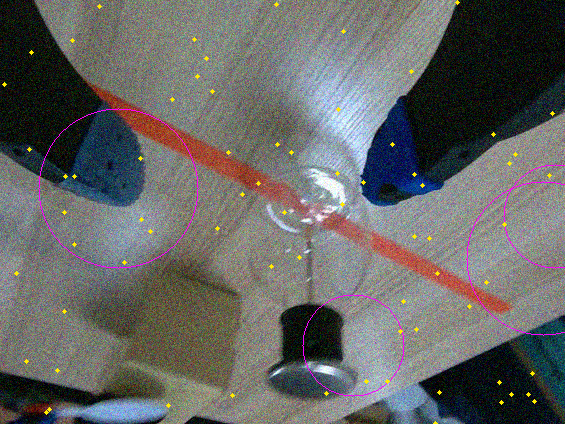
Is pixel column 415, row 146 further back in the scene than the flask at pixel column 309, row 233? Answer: No
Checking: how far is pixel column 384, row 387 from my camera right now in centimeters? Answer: 53.3
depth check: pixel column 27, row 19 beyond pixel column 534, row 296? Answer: No
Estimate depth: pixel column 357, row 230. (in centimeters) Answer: 24.1
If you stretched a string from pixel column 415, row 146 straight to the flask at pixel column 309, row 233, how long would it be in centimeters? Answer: 14.5
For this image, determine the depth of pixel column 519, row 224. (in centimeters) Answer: 31.3
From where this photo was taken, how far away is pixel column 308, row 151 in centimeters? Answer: 26.9
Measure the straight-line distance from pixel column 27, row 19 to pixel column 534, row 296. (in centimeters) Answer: 48.2
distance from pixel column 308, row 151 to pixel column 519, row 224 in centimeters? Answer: 20.9
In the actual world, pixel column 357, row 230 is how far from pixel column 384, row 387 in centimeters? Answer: 40.9
